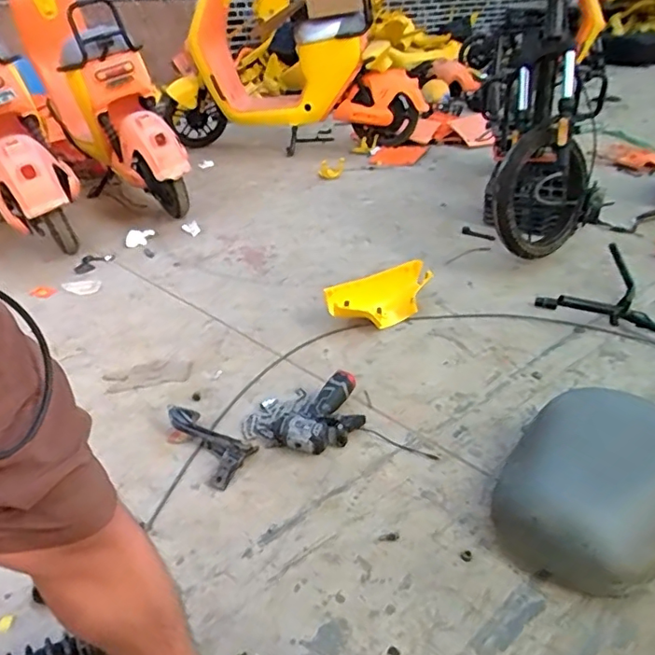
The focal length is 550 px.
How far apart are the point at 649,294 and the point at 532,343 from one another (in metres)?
0.46

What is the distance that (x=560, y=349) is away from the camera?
1335 mm

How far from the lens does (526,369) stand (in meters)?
1.23

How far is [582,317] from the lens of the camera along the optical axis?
1.37m

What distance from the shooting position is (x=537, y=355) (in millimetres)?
1279

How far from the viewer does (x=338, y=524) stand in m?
0.92

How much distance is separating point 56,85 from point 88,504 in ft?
8.01

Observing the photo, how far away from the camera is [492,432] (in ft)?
3.53

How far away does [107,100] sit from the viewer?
1.90 metres

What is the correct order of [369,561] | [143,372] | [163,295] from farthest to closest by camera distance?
1. [163,295]
2. [143,372]
3. [369,561]

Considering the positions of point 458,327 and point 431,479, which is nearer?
point 431,479

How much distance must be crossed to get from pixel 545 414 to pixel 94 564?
0.81 meters

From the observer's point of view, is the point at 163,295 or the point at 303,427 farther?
the point at 163,295

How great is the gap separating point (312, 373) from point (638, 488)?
0.71 meters

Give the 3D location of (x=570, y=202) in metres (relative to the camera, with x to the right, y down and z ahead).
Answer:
(0.663, -0.342, 1.491)

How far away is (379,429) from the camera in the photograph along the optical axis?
1.10 metres

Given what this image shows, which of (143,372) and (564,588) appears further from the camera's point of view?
(143,372)

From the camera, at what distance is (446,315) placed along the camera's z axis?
1.46 meters

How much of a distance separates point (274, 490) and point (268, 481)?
0.03 m

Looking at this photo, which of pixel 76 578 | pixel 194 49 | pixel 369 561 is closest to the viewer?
pixel 76 578

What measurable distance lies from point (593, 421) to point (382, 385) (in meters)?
0.46

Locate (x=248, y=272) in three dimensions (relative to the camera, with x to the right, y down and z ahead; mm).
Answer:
(-247, -171, 1709)

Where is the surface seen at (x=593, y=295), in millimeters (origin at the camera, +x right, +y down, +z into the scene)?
(759, -92, 1556)
